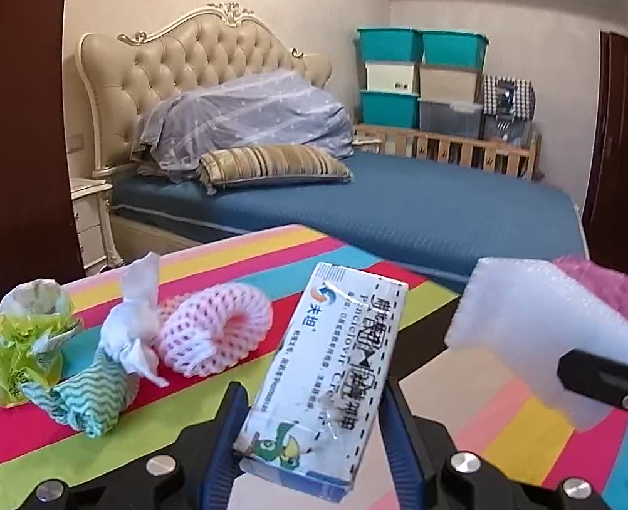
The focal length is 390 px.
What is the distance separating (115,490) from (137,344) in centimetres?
19.1

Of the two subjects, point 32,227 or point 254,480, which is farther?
point 32,227

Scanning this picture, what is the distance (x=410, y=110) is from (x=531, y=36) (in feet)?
5.481

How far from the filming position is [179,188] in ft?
4.803

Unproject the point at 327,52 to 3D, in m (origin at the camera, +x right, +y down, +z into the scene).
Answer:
(0.115, -1.782, 3.059)

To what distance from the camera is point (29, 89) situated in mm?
502

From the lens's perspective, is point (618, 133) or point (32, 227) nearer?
point (32, 227)

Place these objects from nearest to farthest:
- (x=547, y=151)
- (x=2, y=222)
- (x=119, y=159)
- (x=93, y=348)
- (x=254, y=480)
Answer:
(x=254, y=480) → (x=93, y=348) → (x=2, y=222) → (x=119, y=159) → (x=547, y=151)

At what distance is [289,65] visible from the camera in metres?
2.583

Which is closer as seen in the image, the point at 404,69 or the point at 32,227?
the point at 32,227

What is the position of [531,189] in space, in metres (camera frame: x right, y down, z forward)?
(1.123, -0.367, 1.773)

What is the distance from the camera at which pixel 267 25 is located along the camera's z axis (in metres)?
2.344

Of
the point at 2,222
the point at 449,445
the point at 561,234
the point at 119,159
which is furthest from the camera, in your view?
the point at 119,159

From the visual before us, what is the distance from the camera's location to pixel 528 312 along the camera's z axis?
0.503ft

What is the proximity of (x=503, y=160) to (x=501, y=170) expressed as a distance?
0.295ft

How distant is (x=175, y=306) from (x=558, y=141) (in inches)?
161.07

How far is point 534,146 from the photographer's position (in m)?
2.685

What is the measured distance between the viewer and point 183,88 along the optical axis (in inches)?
75.64

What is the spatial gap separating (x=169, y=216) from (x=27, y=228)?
911mm

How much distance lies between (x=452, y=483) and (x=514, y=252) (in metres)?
0.955

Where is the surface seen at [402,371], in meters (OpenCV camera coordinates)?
(0.068, 0.088, 0.282)

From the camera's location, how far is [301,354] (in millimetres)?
109

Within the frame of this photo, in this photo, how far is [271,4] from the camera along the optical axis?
2420 millimetres
